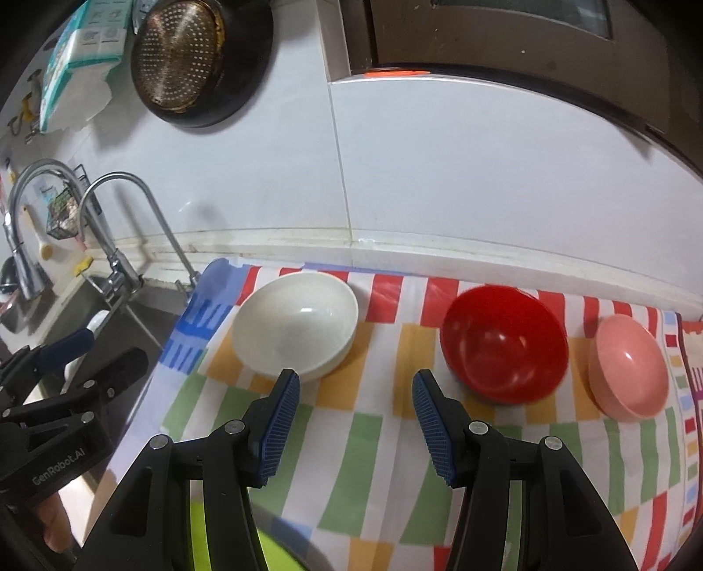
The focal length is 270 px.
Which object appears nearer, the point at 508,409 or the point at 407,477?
the point at 407,477

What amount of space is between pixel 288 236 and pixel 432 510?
367mm

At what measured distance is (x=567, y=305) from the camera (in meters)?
0.263

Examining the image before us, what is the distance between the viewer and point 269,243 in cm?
37.3

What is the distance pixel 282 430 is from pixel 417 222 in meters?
0.276

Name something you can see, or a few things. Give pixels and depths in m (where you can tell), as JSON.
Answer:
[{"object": "pink bowl", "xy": [628, 363]}, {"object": "striped cloth", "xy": [351, 460], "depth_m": 0.202}, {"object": "red bowl", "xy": [503, 343], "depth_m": 0.238}, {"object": "white bowl", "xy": [295, 324], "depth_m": 0.294}]

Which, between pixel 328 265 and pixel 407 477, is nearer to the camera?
pixel 407 477

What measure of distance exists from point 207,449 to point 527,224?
337 millimetres

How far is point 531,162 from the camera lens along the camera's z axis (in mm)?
205

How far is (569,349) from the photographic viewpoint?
0.239m

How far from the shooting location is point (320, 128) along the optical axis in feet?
0.796

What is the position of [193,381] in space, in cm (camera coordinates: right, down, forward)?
(-18.9, 9.1, 26.5)

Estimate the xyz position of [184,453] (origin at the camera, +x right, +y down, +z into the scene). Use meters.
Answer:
(-0.054, 0.047, 0.063)

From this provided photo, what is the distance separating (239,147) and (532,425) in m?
0.447

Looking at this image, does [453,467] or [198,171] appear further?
[198,171]

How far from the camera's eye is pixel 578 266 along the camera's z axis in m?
0.262

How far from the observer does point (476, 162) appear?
0.228 metres

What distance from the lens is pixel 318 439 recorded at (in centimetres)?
21.9
